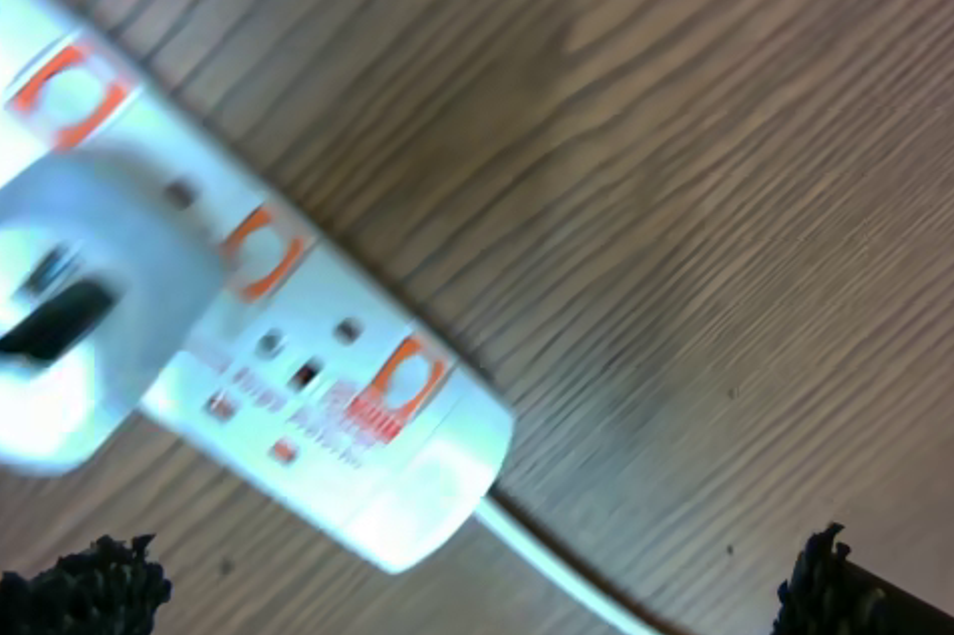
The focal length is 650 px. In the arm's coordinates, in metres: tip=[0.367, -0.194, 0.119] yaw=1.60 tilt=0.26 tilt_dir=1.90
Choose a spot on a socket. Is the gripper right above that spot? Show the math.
Socket: pixel (320, 392)
Going straight down, the gripper lands at: (389, 346)
Offset right in the image ≈ -0.020 m
Offset up in the image ≈ -0.011 m
Image right, in the arm's axes = (cos(yaw), sin(yaw)) = (cos(1.60), sin(1.60)) = (-0.029, 1.000)
Image up, in the arm's axes = (-sin(yaw), cos(yaw)) = (-1.000, -0.029)
Move = offset right × image right + offset up × image up = -0.020 × (-0.029, 1.000) + (-0.011) × (-1.000, -0.029) = (0.012, -0.020) m
New position = tip + move = (0.367, -0.194) + (0.012, -0.020) = (0.379, -0.214) m
Distance to move = √(0.012² + (-0.020)²) = 0.023 m
Lined up (within 0.02 m)? 0.023 ≥ 0.02, so no
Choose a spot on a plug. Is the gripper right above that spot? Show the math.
Plug: pixel (39, 326)
Going straight down, the gripper lands at: (389, 346)
Offset right in the image ≈ -0.072 m
Offset up in the image ≈ 0.024 m
Image right, in the arm's axes = (cos(yaw), sin(yaw)) = (cos(1.60), sin(1.60)) = (-0.029, 1.000)
Image up, in the arm's axes = (-sin(yaw), cos(yaw)) = (-1.000, -0.029)
Move = offset right × image right + offset up × image up = -0.072 × (-0.029, 1.000) + 0.024 × (-1.000, -0.029) = (-0.022, -0.073) m
New position = tip + move = (0.367, -0.194) + (-0.022, -0.073) = (0.345, -0.267) m
Distance to move = √((-0.022)² + (-0.073)²) = 0.076 m
Lined up (within 0.02 m)? 0.076 ≥ 0.02, so no
